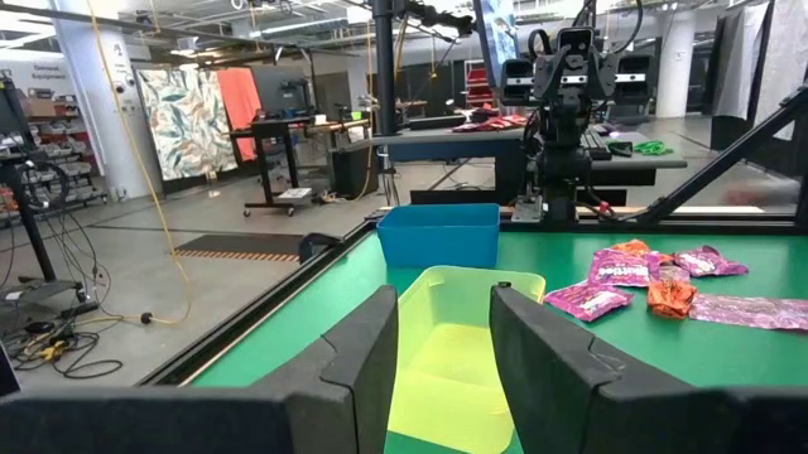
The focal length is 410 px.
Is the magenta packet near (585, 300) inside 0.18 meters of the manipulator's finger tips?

no

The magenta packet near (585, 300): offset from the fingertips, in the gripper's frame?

right 0.198 meters, then down 0.185 meters, then forward 0.327 meters

